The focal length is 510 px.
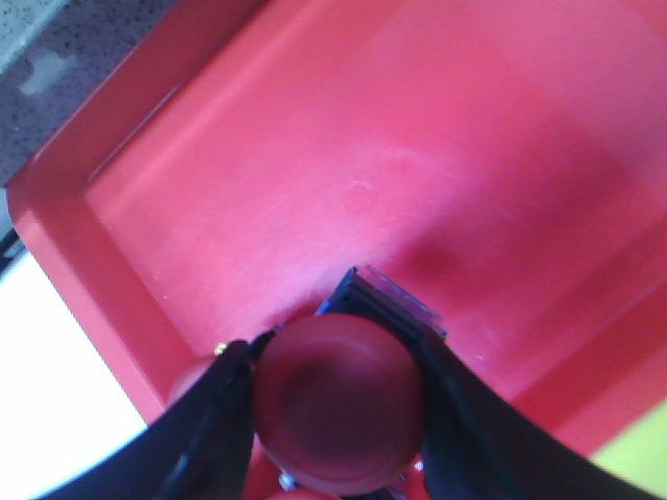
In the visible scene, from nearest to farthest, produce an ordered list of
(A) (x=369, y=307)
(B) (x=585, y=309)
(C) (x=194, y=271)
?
(A) (x=369, y=307), (B) (x=585, y=309), (C) (x=194, y=271)

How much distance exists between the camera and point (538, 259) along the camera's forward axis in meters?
0.214

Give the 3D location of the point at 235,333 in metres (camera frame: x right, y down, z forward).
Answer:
(-0.046, 0.047, 0.250)

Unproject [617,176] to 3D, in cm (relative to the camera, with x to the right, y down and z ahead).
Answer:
(11.5, -2.5, 20.8)

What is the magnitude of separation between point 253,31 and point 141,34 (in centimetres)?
6.0

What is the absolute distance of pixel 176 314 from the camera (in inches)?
10.17

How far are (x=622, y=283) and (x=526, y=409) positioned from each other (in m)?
0.063

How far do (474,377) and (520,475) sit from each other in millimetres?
29

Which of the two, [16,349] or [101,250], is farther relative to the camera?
[16,349]

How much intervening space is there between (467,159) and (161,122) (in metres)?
0.155

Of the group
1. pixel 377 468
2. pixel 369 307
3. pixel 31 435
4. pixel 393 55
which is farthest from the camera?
pixel 31 435

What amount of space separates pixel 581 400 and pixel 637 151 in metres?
0.100

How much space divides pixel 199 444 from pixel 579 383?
16.5 cm

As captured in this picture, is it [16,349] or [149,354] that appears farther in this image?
[16,349]

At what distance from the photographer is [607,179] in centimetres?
20.9

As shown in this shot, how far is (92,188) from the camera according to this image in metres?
0.273

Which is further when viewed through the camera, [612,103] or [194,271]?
[194,271]

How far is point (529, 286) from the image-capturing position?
8.43 inches

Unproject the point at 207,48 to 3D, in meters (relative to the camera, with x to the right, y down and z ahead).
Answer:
(-0.060, -0.092, 0.252)

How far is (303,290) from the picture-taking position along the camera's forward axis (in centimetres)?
24.1

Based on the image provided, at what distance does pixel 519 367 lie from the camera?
8.41 inches

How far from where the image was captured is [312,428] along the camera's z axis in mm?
103

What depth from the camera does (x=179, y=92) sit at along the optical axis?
262 mm
